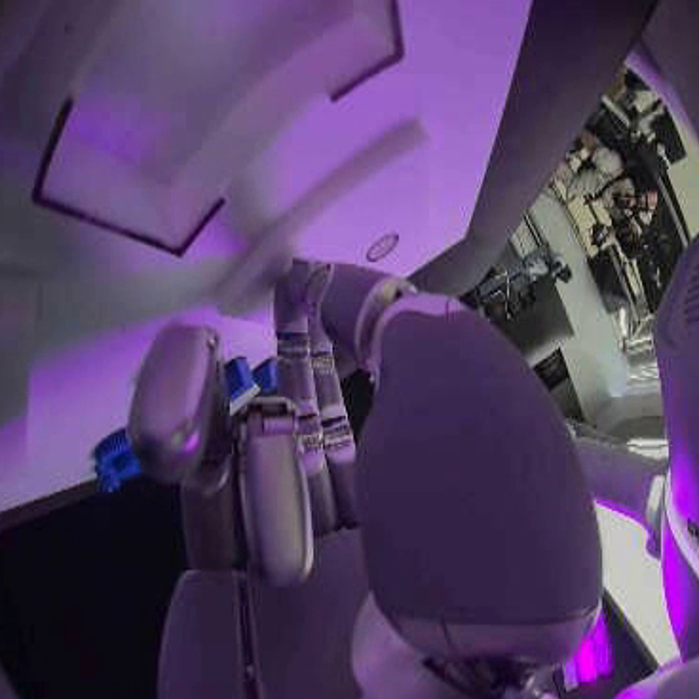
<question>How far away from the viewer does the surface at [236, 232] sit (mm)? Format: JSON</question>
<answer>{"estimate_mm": 87}</answer>
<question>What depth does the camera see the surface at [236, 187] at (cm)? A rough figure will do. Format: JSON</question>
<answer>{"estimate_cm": 7}</answer>
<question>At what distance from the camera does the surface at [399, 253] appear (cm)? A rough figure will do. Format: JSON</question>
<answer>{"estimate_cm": 18}</answer>
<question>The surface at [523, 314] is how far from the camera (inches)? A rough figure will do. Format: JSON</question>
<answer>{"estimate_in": 49}</answer>
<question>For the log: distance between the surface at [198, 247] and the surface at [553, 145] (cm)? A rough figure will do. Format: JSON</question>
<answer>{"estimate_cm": 24}</answer>
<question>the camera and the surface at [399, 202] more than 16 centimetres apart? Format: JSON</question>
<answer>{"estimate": false}</answer>
